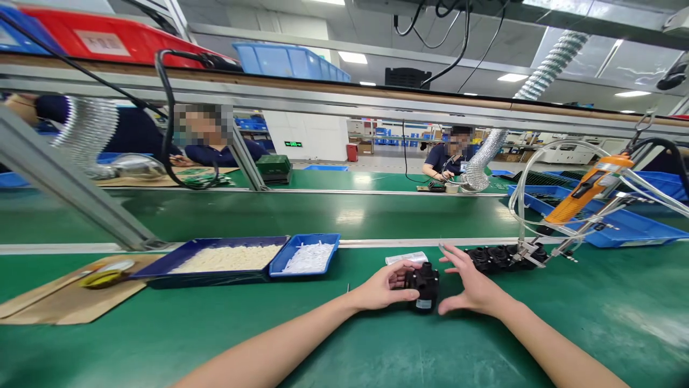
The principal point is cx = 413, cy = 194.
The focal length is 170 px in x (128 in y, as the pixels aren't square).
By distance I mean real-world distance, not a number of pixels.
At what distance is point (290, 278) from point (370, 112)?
52.0cm

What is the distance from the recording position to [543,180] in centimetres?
115.9

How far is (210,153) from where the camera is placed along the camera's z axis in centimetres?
121.2

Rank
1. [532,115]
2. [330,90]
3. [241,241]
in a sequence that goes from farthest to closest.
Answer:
[241,241] → [532,115] → [330,90]

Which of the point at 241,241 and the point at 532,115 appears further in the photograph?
the point at 241,241

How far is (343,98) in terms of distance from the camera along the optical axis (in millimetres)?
312

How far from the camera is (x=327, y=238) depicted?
497 mm

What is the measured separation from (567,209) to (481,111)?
31.2 centimetres

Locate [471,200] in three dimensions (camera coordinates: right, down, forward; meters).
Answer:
(0.352, 0.050, 1.027)

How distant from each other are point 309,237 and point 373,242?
0.188 m

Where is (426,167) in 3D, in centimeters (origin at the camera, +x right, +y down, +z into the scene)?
(10.0, -27.3, 131.1)

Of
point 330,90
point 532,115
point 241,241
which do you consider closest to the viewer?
point 330,90

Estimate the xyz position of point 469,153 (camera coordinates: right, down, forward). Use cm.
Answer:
(45.2, -44.3, 138.4)

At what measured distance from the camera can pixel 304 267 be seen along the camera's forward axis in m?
0.413

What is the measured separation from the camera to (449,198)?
39.72 inches

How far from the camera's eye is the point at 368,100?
315 millimetres

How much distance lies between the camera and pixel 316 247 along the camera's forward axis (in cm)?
47.6

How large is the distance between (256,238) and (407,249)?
423 millimetres

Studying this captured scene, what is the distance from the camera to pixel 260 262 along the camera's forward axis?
42.2 centimetres

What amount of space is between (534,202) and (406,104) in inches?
34.24

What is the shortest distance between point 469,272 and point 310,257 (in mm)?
402
